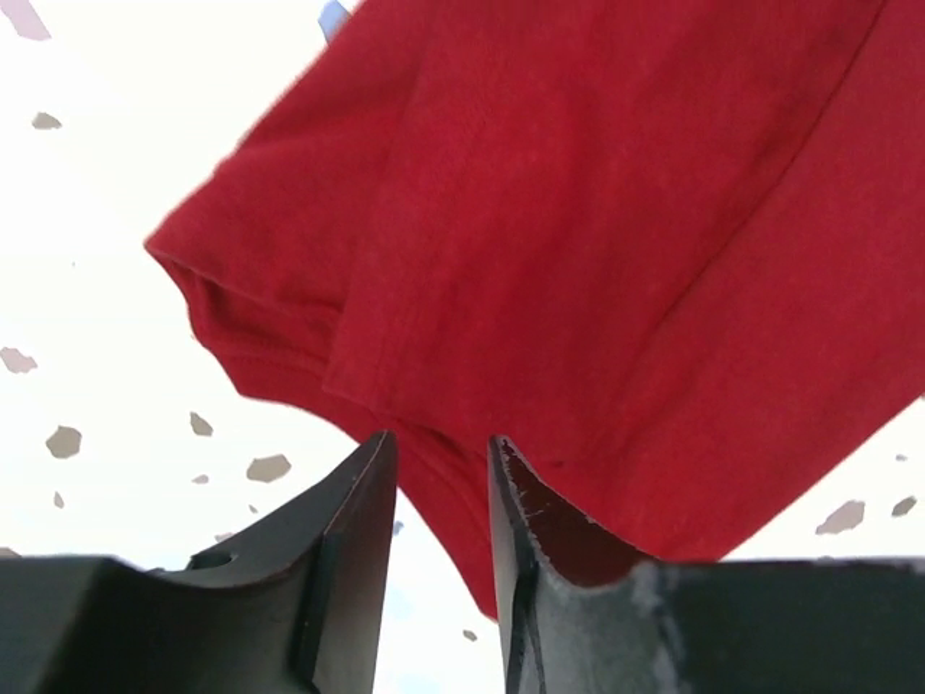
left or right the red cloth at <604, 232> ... right
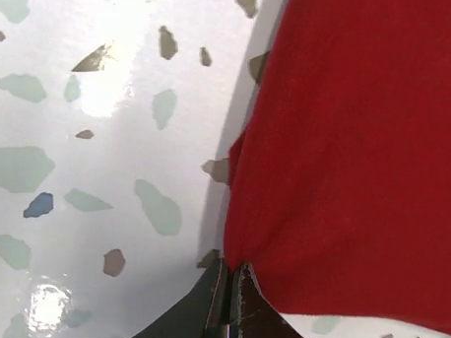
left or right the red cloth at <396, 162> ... right
